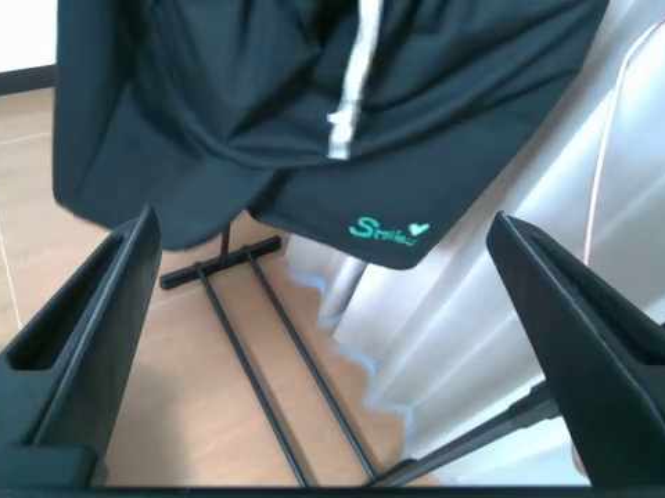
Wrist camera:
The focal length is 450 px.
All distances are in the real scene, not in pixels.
The straight-line distance between point <241, 360> and point <38, 226> is 29.4 in.
The scene depth at point <527, 379> is 30.9 in.
The vector from point <215, 90> to point <527, 379> has a length of 26.9 in.
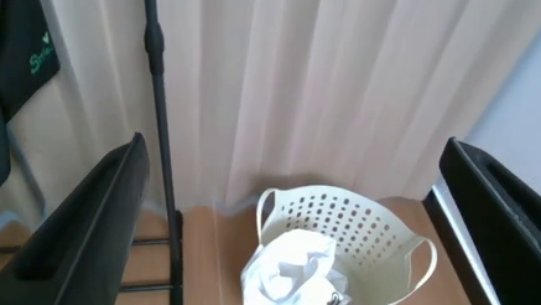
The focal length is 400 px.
The straight-line distance between point <411, 22> and point <436, 195> is 32.3 in.
The scene depth at point <36, 21> is 31.5 in.
The vector from point <321, 159> to point <360, 41> has a length of 17.7 in.
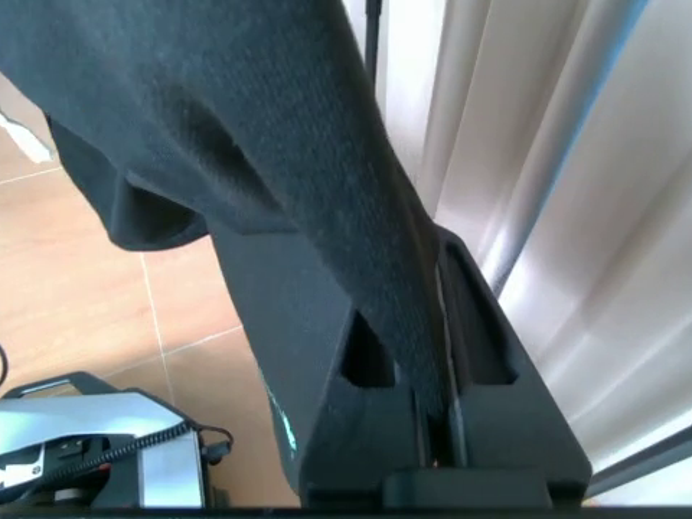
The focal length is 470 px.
The straight-line distance between point <162, 332> and point <549, 327> is 38.2 in.
The scene depth at point <209, 389> is 46.6 in.
The vector from point <38, 368> to point <153, 291> has a length of 12.5 in.
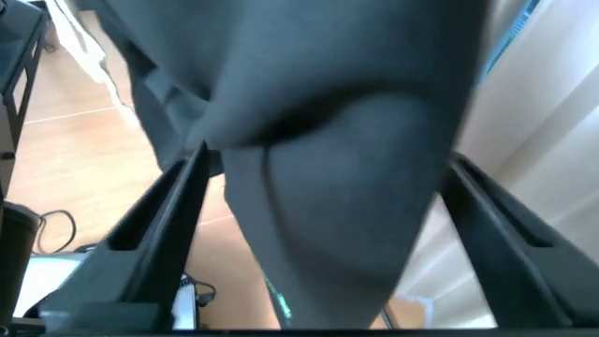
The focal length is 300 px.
The straight-line distance between point <94, 186> and point <78, 185> is 2.6 in.
The scene depth at point <94, 186> is 50.2 in.
The vector from point <124, 181> to point <587, 168> has a length of 58.1 in.
